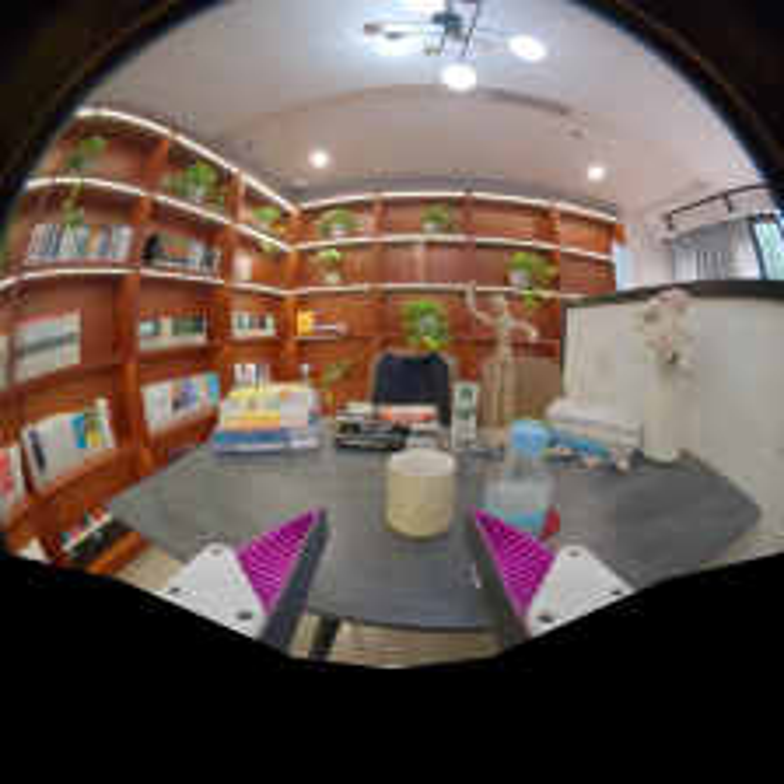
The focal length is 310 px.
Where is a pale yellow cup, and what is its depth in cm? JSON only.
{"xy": [421, 484], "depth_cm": 32.7}
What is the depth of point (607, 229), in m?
2.07
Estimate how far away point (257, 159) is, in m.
1.62
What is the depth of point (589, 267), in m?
2.19
